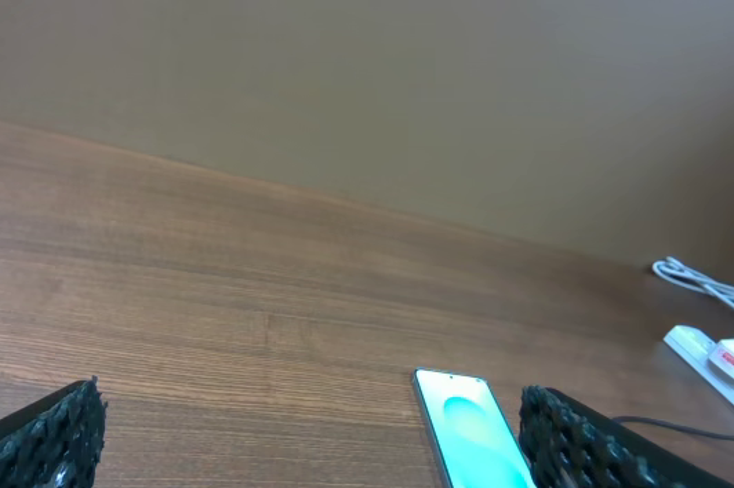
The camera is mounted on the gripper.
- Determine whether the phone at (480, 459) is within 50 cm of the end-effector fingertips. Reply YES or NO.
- YES
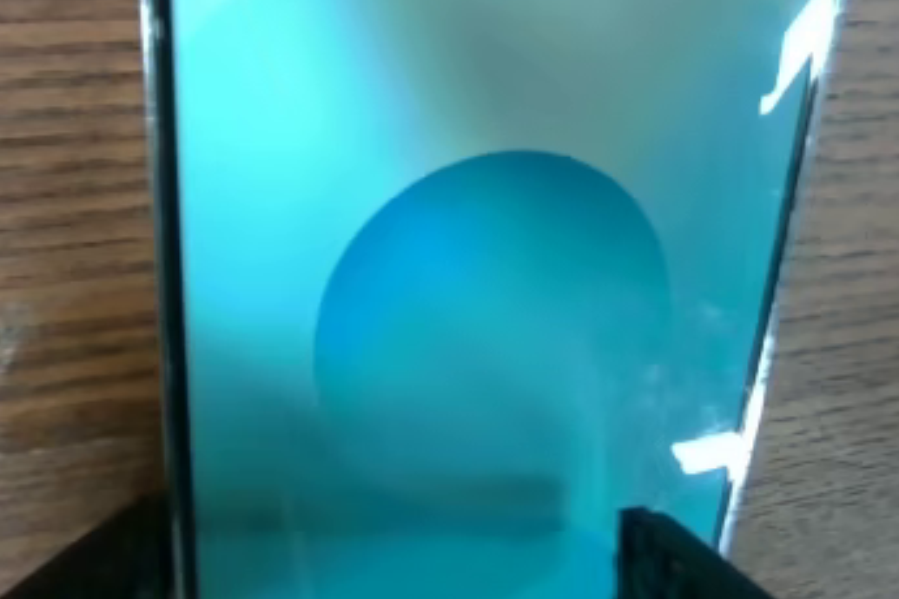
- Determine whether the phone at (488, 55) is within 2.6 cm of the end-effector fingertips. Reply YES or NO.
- NO
